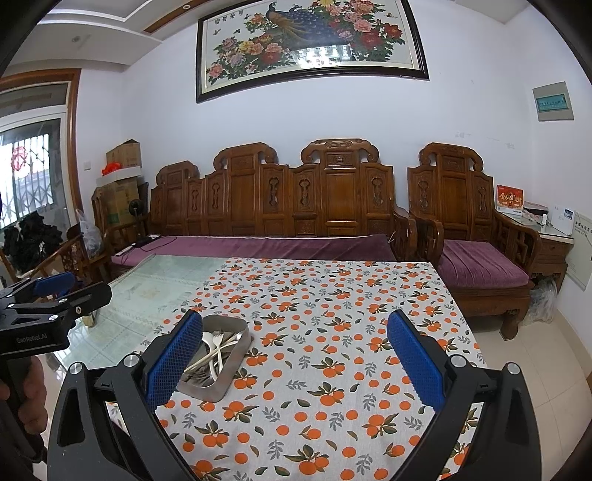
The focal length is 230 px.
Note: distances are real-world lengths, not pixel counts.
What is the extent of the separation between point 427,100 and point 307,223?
4.124ft

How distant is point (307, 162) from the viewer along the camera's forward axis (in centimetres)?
148.5

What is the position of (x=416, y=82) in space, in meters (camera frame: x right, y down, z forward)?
(0.845, -1.166, 1.095)

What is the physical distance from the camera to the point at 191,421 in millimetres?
293

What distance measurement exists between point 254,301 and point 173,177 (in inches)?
66.11

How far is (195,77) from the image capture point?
142.6cm

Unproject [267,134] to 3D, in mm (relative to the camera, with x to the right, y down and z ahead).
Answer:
(-199, -838, 1507)

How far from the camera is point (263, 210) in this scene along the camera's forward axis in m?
1.602

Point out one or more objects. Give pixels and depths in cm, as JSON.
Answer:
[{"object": "tray", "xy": [218, 381], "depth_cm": 34.4}]

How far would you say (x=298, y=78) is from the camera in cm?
129.8

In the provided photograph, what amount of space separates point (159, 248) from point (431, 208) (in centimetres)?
199.2

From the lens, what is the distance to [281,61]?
125.9cm

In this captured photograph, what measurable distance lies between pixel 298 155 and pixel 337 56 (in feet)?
2.741

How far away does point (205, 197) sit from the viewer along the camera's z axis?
172.2cm

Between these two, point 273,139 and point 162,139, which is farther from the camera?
point 162,139

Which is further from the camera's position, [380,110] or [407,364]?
[380,110]

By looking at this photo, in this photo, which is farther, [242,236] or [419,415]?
[242,236]

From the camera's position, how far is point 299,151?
149.6cm
